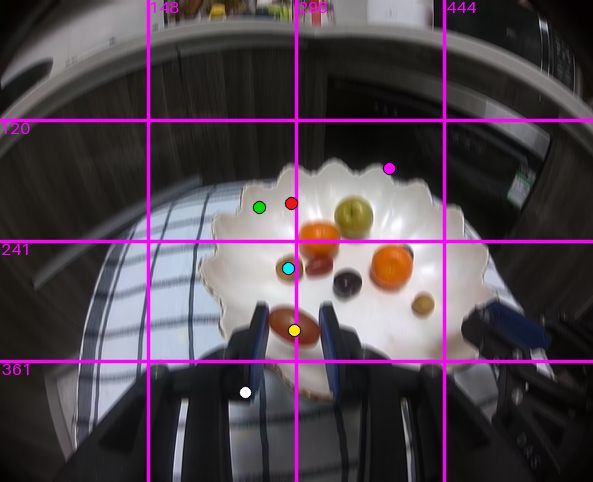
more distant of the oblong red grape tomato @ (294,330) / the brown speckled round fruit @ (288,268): the brown speckled round fruit
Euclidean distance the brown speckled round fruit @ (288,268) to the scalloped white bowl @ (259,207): 83 mm
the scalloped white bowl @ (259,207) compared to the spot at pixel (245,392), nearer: the spot at pixel (245,392)
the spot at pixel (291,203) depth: 282 mm
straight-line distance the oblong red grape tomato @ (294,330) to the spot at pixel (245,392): 49 mm
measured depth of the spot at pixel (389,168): 547 mm
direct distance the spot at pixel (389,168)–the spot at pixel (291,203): 409 mm
